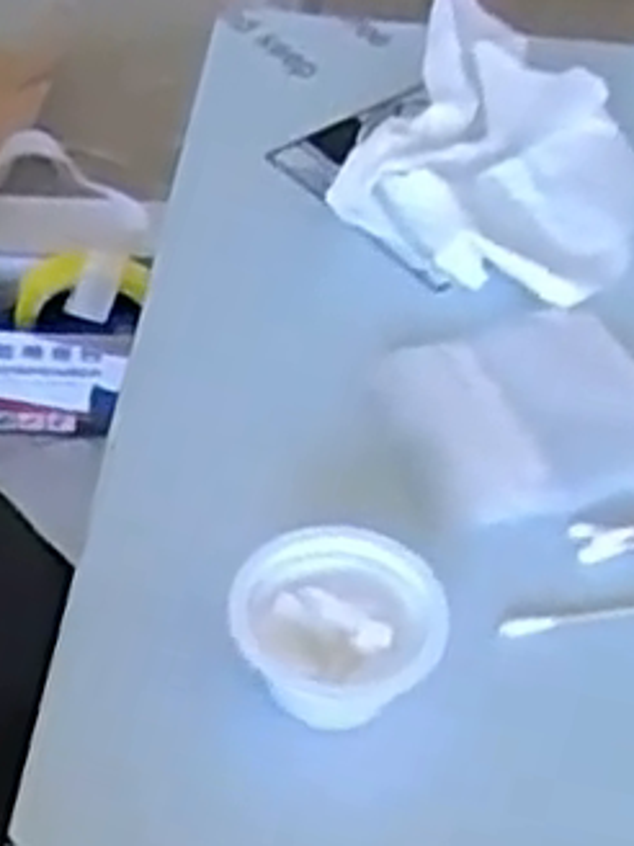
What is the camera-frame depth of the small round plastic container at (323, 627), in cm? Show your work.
Edge pixels: (227, 626), (449, 626)
Physical span across the view ≈ 5.8 cm
Apparent span = 449 − 227 = 222 px
Focal length ≈ 1570 px
Distance = focal length × physical span ÷ apparent span = 1570 × 5.8 ÷ 222 = 41.0 cm
